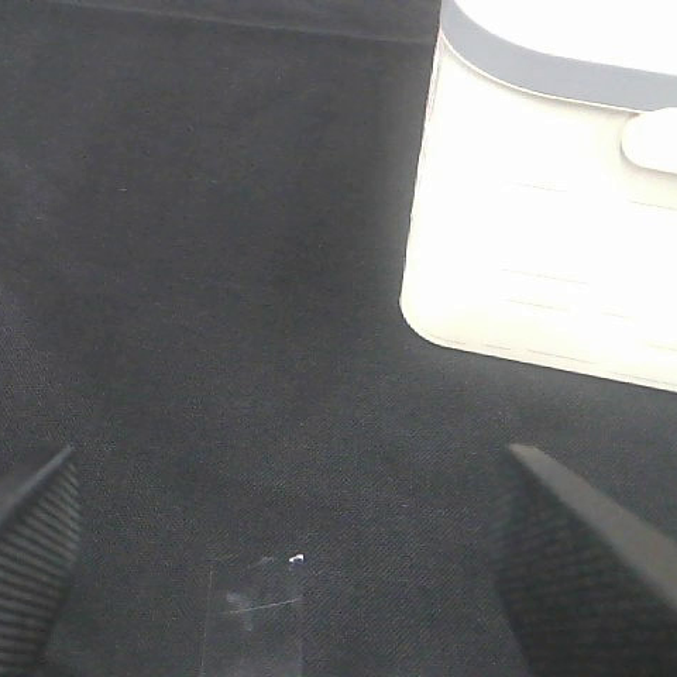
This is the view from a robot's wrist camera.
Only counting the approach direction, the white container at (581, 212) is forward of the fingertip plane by 22.5 cm.
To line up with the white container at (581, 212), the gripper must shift right.
